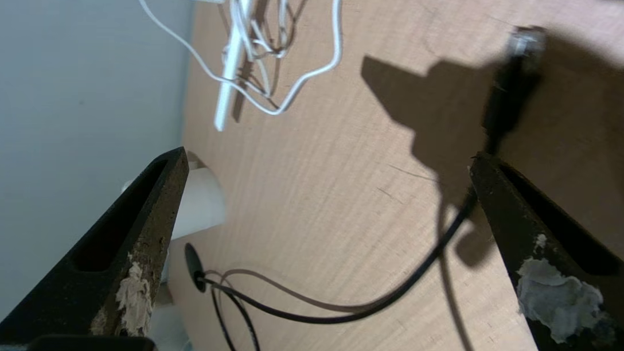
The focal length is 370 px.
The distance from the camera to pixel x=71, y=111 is 439 mm.
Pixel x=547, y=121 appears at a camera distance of 157 mm.
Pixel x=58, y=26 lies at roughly 368 mm from the camera.
